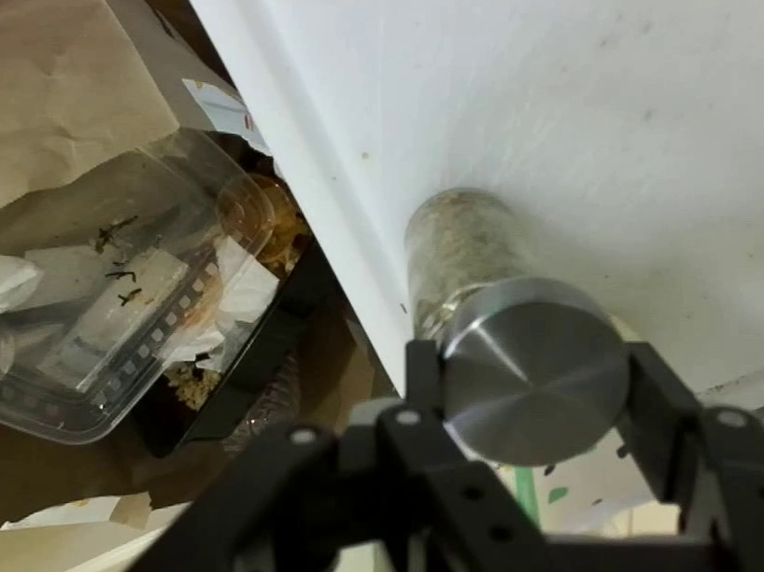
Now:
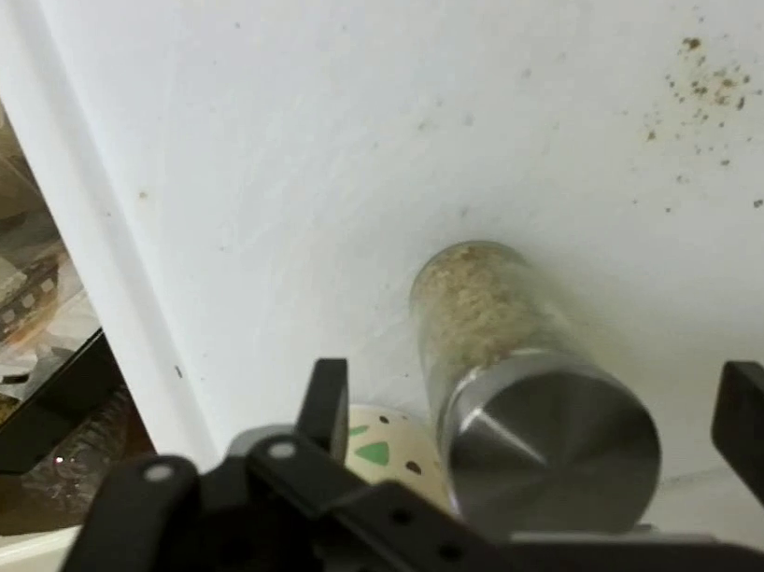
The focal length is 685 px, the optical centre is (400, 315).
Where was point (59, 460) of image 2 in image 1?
[253, 421]
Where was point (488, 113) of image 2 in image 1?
[664, 17]
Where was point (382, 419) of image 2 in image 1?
hidden
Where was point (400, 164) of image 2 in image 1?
[586, 82]
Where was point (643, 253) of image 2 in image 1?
out of view
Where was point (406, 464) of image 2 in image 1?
hidden
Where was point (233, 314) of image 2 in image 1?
hidden
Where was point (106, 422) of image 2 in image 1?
[283, 382]
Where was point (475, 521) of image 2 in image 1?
moved
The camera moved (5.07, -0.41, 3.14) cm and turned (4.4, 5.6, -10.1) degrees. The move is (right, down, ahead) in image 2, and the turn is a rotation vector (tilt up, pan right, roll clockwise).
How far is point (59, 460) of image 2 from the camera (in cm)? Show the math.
Match in image 1: (253, 421)
Lens distortion: small
With the camera's turn undone = (253, 421) rotated by (-4.4, -5.6, 10.1) degrees = (157, 444)
Disparity in x = 157 − 59 = 98 px
Pixels from centre = 157 − 400 = -243 px
Depth = (focal length × move right − pixels from centre × move ahead) ÷ disparity = (685 × 5.07 − (-243) × 3.14) ÷ 98 = (3472.95 − (-763.02)) ÷ 98 = 4235.97 ÷ 98 = 43.2 cm
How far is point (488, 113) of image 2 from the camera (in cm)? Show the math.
Match in image 1: (664, 17)
Lens distortion: small
With the camera's turn undone = (664, 17) rotated by (-4.4, -5.6, 10.1) degrees = (624, 128)
Disparity in x = 624 − 488 = 136 px
Pixels from centre = 624 − 400 = 224 px
Depth = (focal length × move right − pixels from centre × move ahead) ÷ disparity = (685 × 5.07 − 224 × 3.14) ÷ 136 = (3472.95 − 703.36) ÷ 136 = 2769.59 ÷ 136 = 20.4 cm
